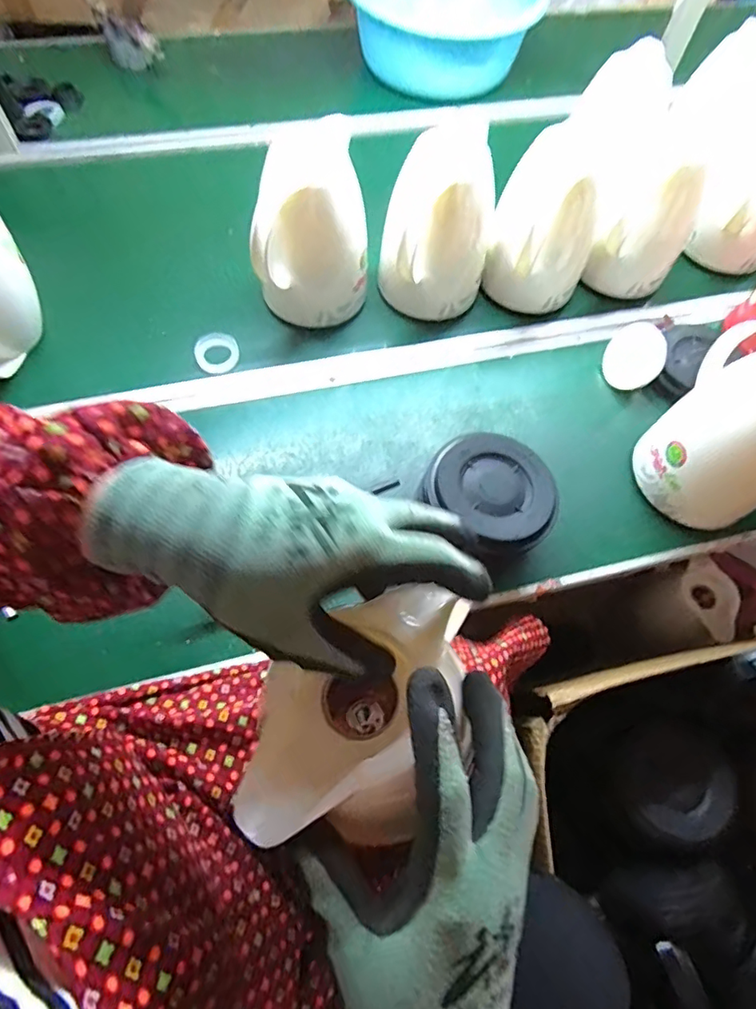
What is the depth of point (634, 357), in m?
0.74
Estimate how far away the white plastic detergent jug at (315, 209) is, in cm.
67.7
